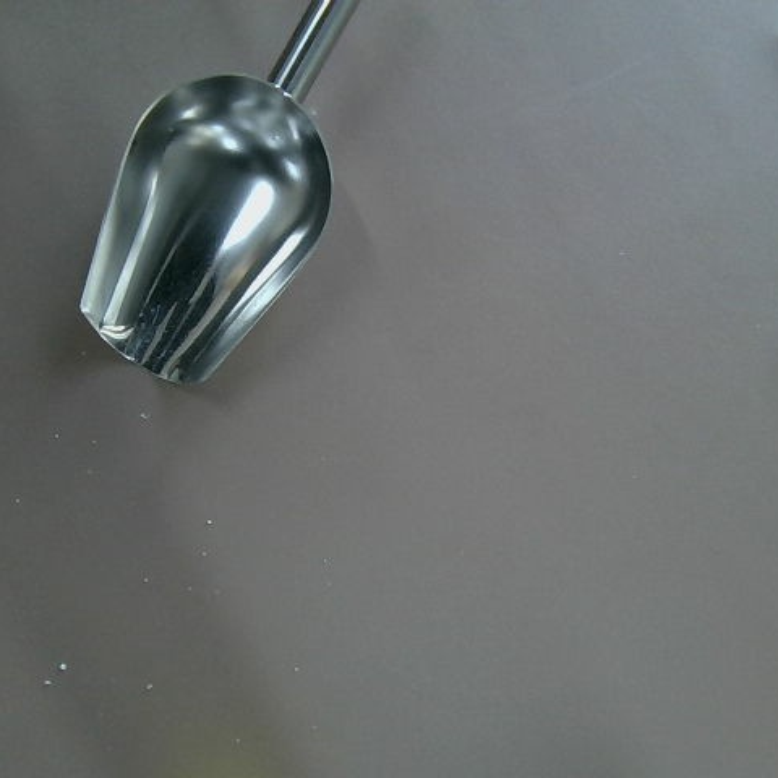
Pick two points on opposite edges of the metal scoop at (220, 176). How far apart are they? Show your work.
Real span ≈ 9.5 cm
Endpoints: (129, 145), (328, 213)
Span in pixels = sqrt((328 - 129)^2 + (213 - 145)^2) = 210 px
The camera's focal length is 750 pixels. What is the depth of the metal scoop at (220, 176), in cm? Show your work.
Distance = focal length * real span / span in pixels = 750 * 9.5 / 210 = 33.9 cm
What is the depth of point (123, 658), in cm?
37.8
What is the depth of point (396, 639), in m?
0.38
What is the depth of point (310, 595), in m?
0.38
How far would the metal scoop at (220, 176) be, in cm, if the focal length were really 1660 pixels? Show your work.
Distance = focal length * real span / span in pixels = 1660 * 9.5 / 210 = 75.1 cm
